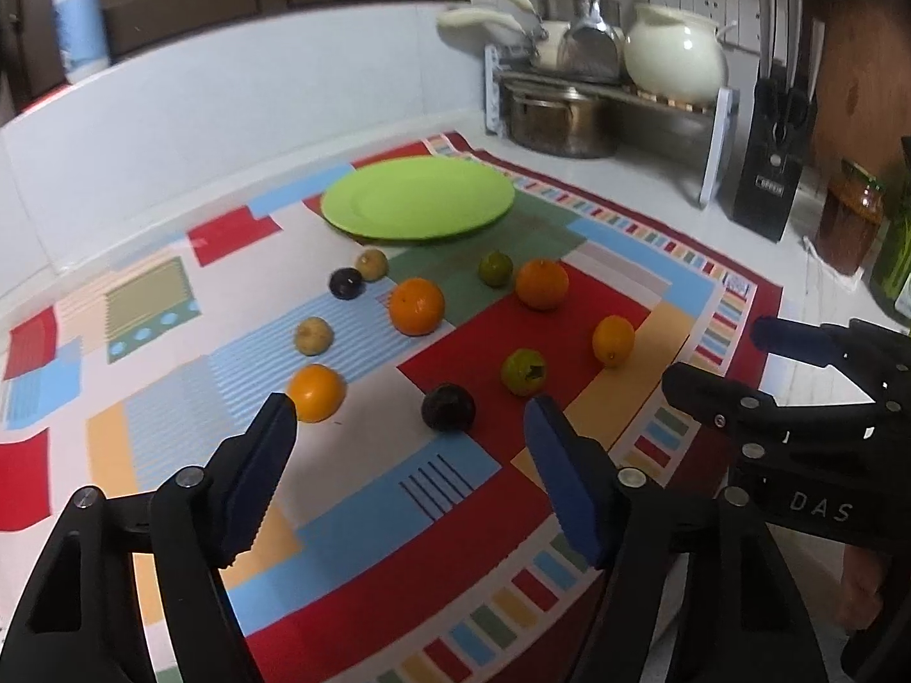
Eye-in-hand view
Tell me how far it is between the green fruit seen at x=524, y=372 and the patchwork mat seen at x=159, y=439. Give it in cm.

25.0 cm.

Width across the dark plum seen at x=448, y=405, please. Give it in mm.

31 mm.

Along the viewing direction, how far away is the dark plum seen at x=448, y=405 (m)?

0.212 m.

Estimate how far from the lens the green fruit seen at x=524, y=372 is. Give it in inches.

8.8 in.

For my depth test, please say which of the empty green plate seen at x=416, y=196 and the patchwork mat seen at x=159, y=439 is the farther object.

The empty green plate.

